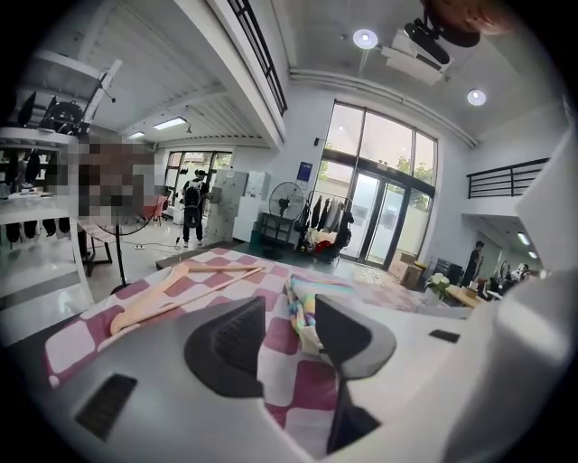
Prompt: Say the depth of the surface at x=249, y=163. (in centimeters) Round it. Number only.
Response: 334

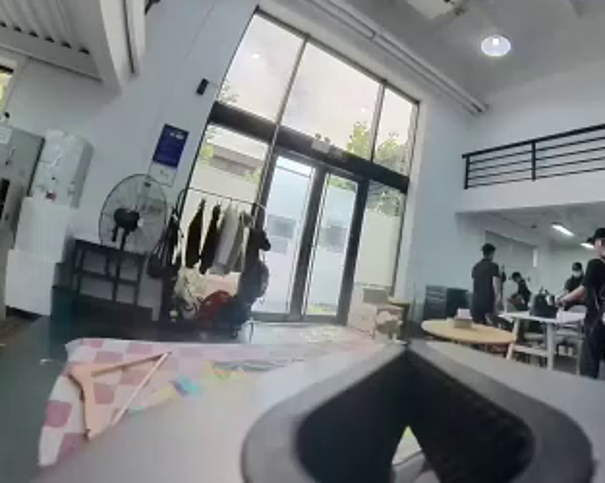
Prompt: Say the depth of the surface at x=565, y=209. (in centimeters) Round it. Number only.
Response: 349

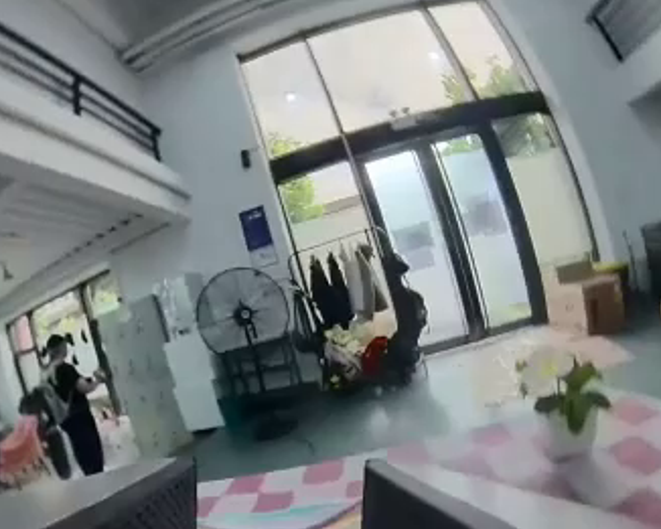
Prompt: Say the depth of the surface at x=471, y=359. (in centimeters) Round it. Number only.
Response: 283

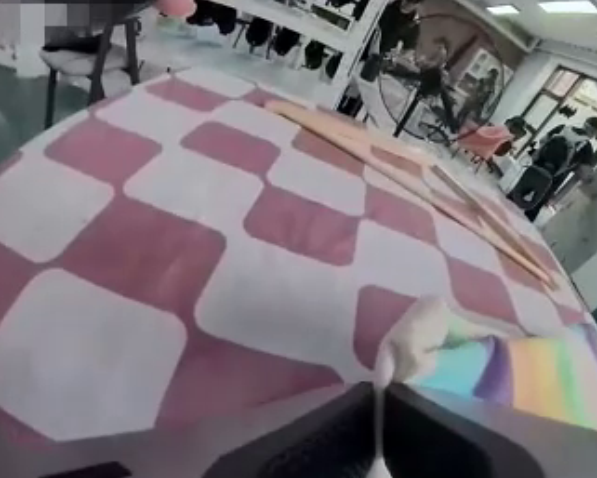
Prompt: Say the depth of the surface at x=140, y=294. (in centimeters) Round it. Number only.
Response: 14

